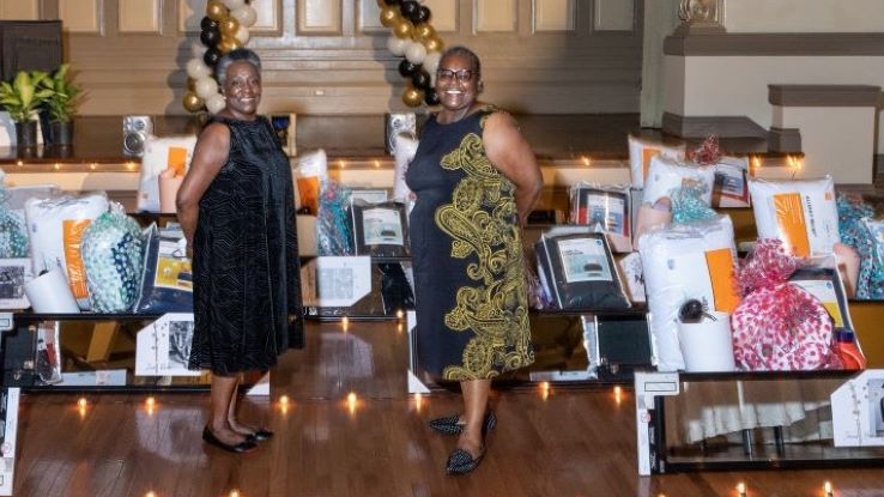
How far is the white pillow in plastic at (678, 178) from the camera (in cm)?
432.4
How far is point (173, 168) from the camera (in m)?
4.91
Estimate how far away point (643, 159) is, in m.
4.99
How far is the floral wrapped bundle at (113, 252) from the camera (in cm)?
359.8
